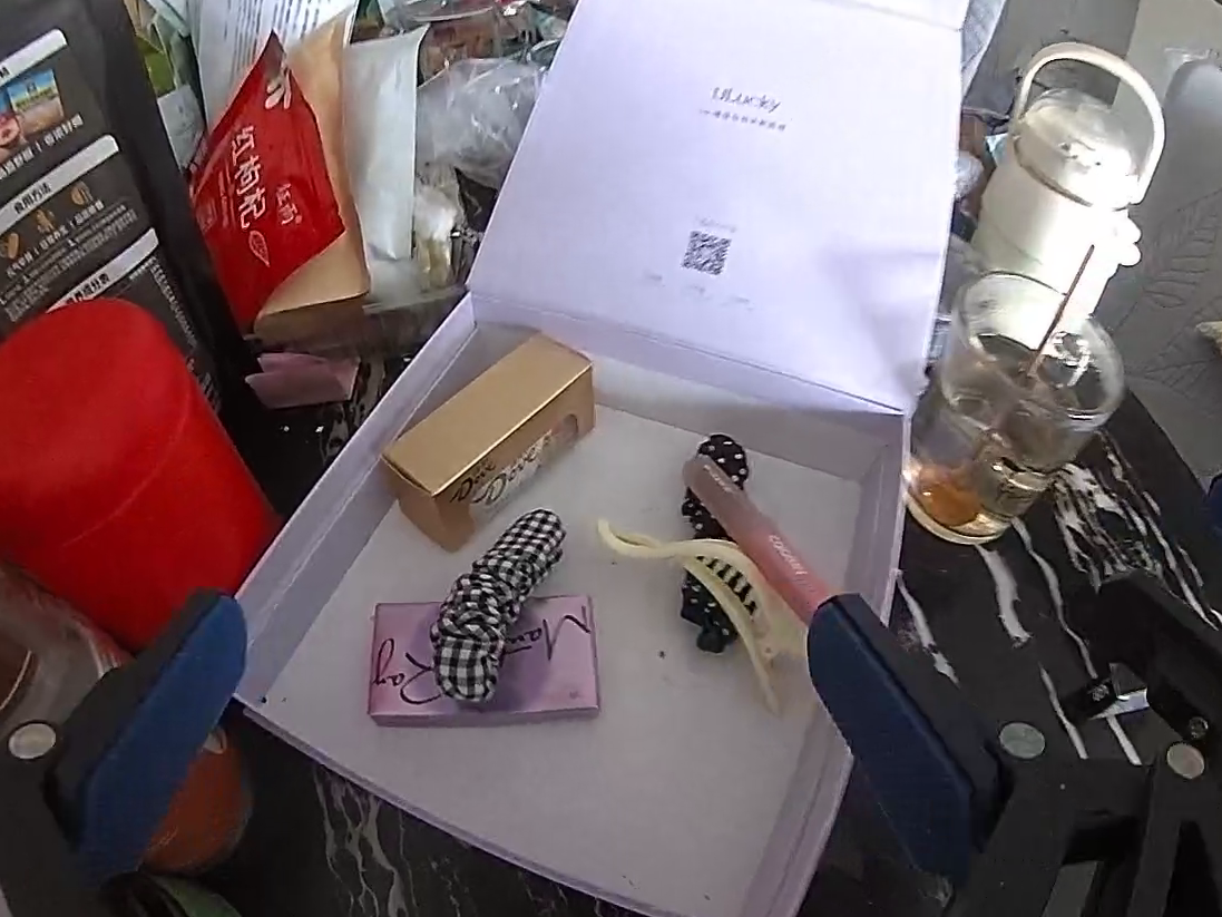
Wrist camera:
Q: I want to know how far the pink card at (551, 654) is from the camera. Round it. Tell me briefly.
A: From the viewpoint of this photo, the pink card at (551, 654) is 10 in away.
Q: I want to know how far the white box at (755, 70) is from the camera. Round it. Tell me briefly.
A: From the viewpoint of this photo, the white box at (755, 70) is 12 in away.
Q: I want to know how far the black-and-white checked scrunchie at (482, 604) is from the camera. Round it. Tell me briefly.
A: From the viewpoint of this photo, the black-and-white checked scrunchie at (482, 604) is 9 in away.
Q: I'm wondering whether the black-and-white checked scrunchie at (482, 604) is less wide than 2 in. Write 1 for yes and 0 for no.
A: 1
